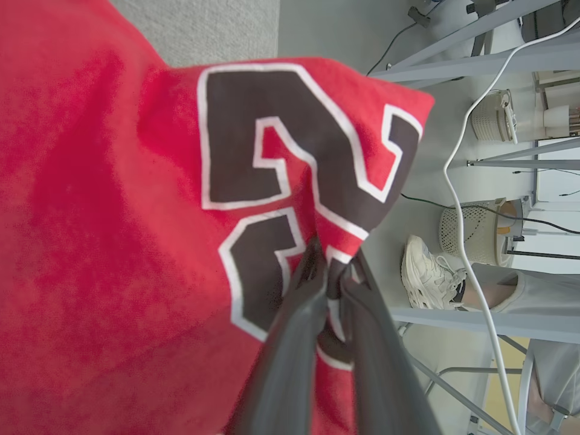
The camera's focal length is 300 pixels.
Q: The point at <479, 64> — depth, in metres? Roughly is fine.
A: Around 0.58 metres
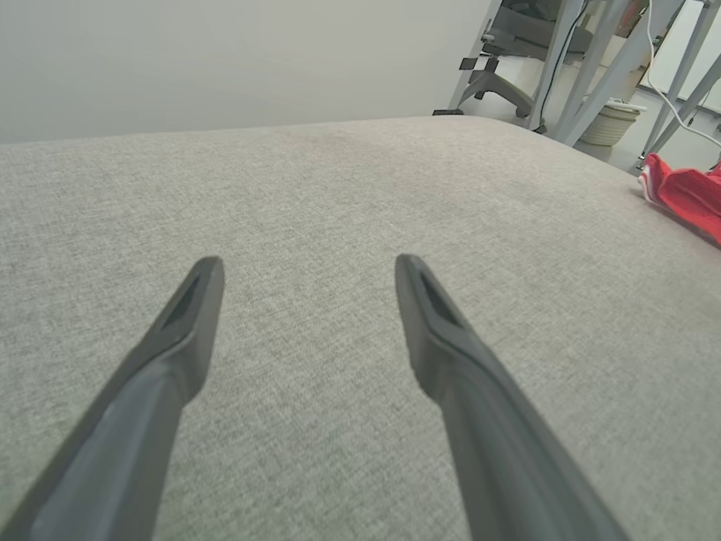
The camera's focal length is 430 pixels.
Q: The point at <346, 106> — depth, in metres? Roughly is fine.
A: Around 0.60 metres
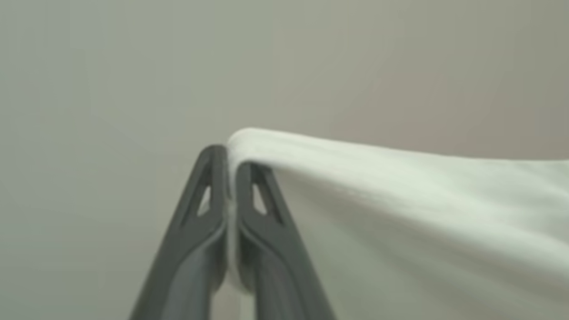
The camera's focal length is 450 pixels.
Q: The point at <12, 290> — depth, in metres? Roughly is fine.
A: Around 0.26 metres
